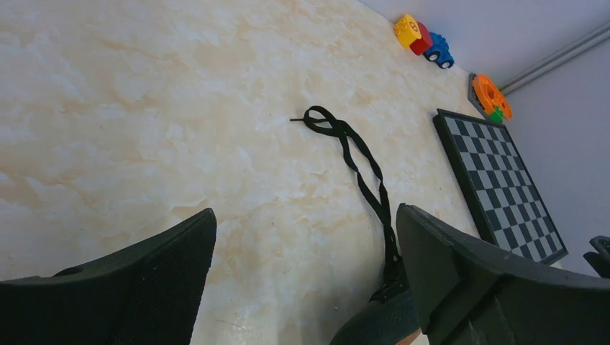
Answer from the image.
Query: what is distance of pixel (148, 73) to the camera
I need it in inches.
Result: 11.0
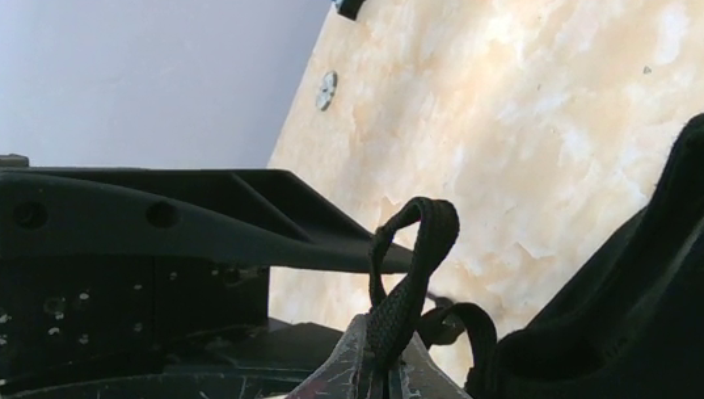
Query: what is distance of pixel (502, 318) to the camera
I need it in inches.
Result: 10.2
